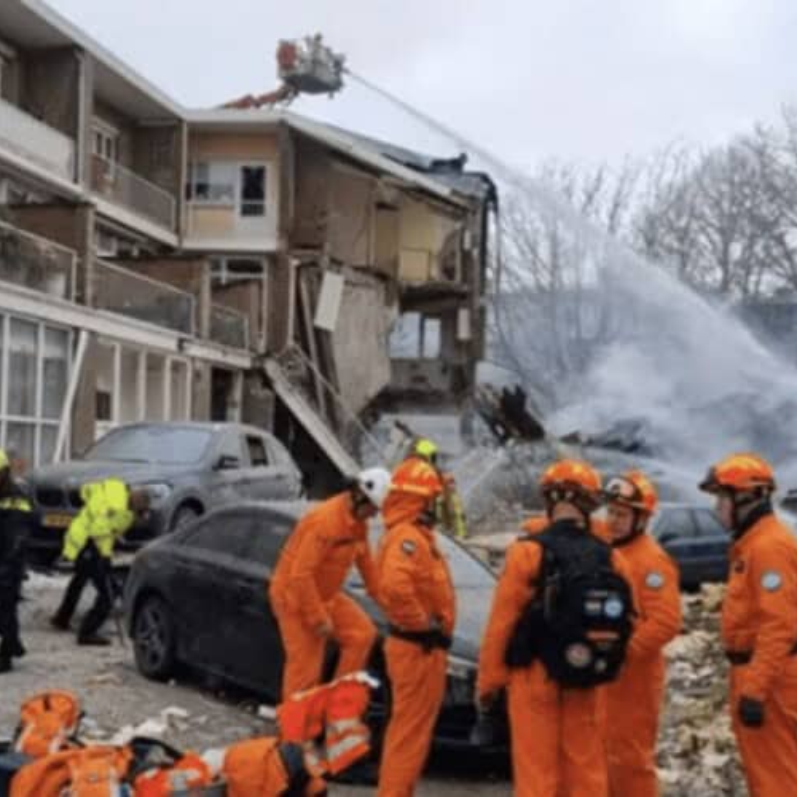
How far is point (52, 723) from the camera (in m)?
4.77
